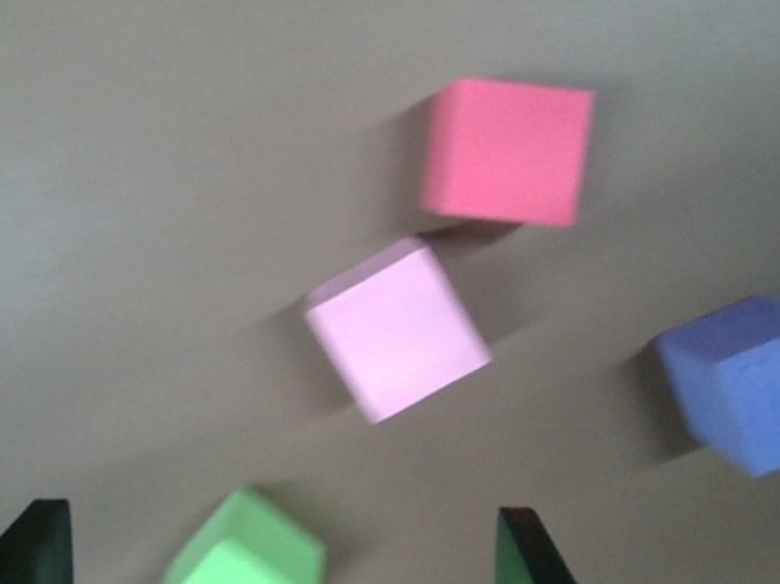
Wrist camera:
**Would an arrow drawn from the gripper pointing away from the purple block at 762,377 aim to the right or left?**
Left

**Suppose each object is pasted where the other one was. Is the green block at 243,583 now to the left or right of the pink block at 389,321?**
Right

**Looking from the camera, where would a wedge on the purple block at 762,377 stop it from drifting sideways into the pink block at 389,321, right or left?**
Left

